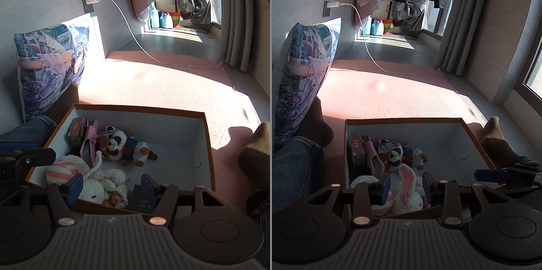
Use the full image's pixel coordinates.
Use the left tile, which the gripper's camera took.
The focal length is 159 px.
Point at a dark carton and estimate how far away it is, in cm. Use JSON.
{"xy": [76, 131], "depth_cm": 33.4}
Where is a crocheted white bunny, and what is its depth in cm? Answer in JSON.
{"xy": [94, 188], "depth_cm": 23.8}
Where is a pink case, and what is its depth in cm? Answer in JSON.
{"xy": [91, 135], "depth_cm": 33.9}
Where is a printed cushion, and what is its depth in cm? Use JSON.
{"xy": [52, 66], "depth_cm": 35.4}
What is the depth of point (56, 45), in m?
0.324
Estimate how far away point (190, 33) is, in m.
1.351
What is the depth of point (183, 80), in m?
0.588
